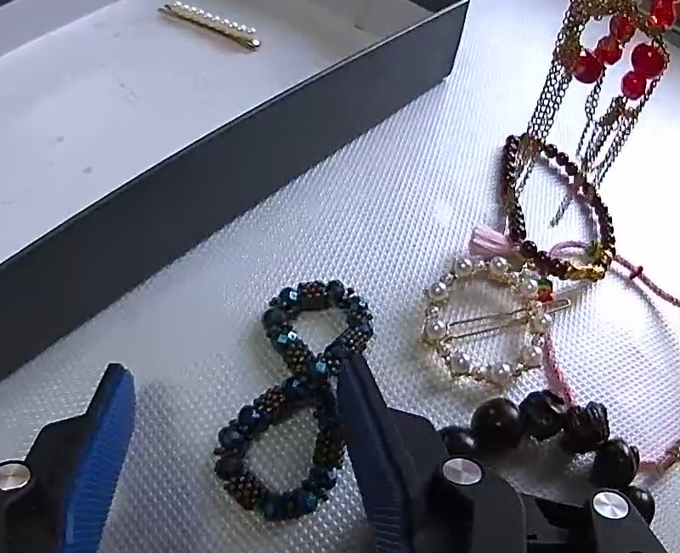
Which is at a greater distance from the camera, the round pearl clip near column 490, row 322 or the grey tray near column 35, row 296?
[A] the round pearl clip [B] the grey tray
[A]
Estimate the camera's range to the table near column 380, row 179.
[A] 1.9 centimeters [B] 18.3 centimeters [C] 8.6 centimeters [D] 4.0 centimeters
[B]
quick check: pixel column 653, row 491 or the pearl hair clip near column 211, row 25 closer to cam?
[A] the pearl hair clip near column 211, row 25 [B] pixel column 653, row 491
[B]
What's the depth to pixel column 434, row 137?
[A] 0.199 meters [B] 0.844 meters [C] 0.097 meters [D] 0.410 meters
[A]
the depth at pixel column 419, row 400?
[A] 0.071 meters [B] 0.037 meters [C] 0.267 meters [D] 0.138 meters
[D]
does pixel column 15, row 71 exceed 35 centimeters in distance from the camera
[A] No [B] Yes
[A]
